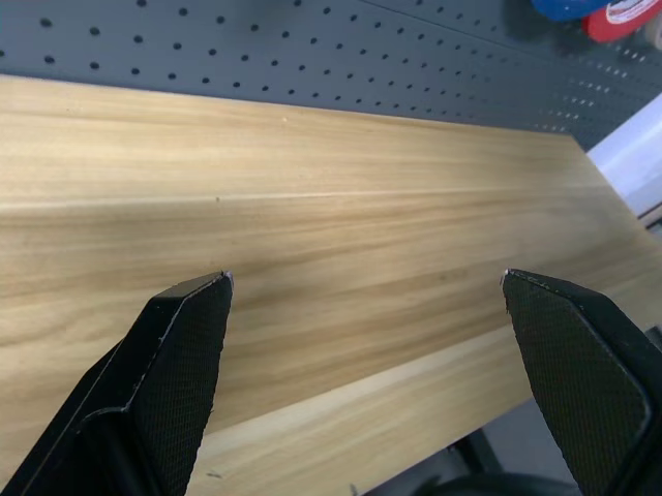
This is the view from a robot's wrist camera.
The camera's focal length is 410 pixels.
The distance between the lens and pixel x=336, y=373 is 250 mm.
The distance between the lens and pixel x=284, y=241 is 289 mm.
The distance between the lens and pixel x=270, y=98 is 364 mm.
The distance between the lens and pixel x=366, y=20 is 328 mm.
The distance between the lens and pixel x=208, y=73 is 320 mm.
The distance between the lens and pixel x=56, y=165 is 246 mm.
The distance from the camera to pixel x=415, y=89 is 420 mm.
